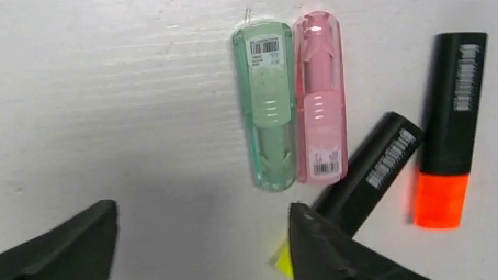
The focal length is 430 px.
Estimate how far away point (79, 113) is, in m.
0.208
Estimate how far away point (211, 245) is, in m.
0.240
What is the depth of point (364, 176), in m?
0.223
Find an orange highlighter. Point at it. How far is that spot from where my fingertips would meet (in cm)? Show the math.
Where the fingertips would meet: pixel (201, 210), depth ≈ 14.9 cm
Orange highlighter: pixel (460, 53), depth ≈ 20.9 cm
Forward = object depth - fingertip depth = 20.9 - 14.9 = 6.0 cm
Right of the fingertips ≈ 12.5 cm
Down from the fingertips ≈ -7.0 cm
Distance = √(forward² + right² + down²) = √(6.0² + 12.5² + (-7.0)²) = 15.5 cm
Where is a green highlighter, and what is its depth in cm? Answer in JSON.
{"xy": [262, 43], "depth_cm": 19.4}
